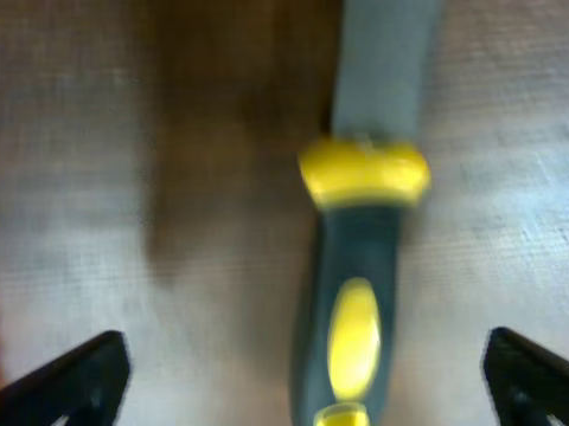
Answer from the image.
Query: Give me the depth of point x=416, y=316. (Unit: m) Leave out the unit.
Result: 0.116
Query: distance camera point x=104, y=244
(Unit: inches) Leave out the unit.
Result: 3.9
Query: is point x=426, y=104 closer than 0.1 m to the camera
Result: yes
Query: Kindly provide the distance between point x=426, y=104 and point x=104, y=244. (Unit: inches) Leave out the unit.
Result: 3.3
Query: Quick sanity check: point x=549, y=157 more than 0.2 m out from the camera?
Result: no
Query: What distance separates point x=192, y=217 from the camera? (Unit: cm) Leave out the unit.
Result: 9.6
